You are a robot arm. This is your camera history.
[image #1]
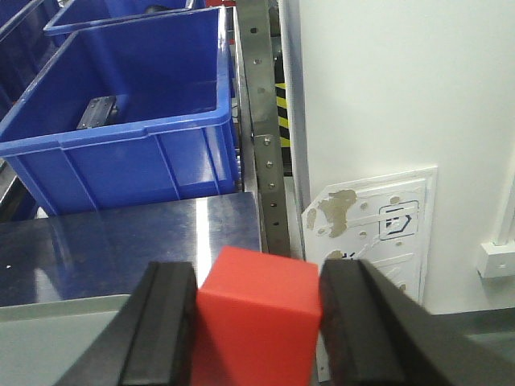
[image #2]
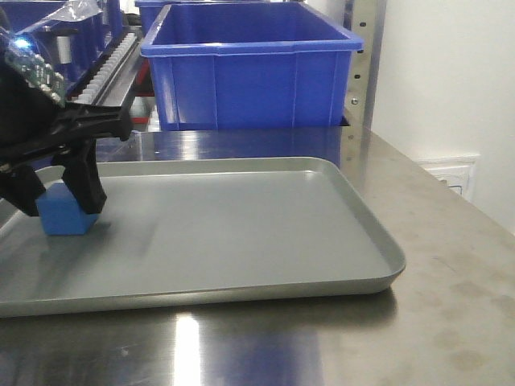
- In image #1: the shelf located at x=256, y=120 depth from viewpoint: 74cm
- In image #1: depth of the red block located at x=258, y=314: 9cm
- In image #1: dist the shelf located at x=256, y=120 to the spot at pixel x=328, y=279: 66cm
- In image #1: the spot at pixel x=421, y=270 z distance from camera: 106cm
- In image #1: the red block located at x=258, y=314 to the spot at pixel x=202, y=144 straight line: 53cm
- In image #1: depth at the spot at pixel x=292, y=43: 84cm
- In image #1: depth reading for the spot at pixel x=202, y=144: 60cm
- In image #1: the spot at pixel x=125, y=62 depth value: 97cm
